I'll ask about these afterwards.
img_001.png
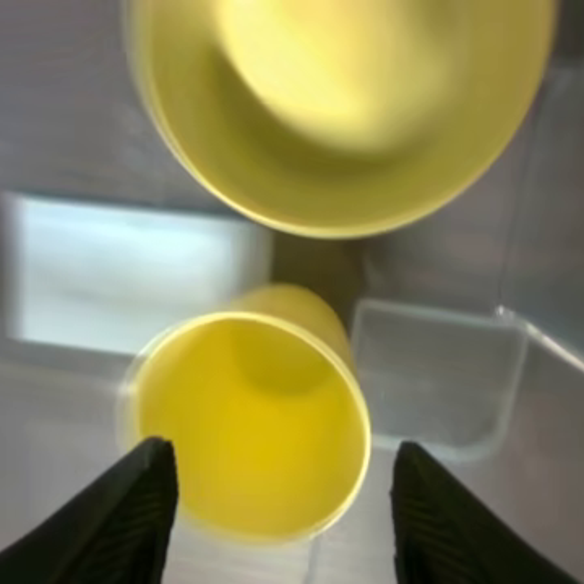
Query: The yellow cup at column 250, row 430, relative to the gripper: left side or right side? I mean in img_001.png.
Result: Left
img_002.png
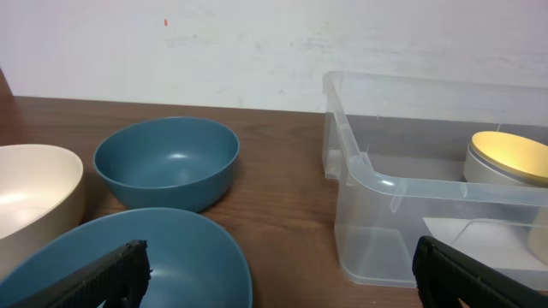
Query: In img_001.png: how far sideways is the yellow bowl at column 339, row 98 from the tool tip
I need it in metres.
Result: Right by 0.023 m
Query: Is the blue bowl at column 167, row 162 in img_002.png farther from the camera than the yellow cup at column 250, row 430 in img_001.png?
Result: Yes
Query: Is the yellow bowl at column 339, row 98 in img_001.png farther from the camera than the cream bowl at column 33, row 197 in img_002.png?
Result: No
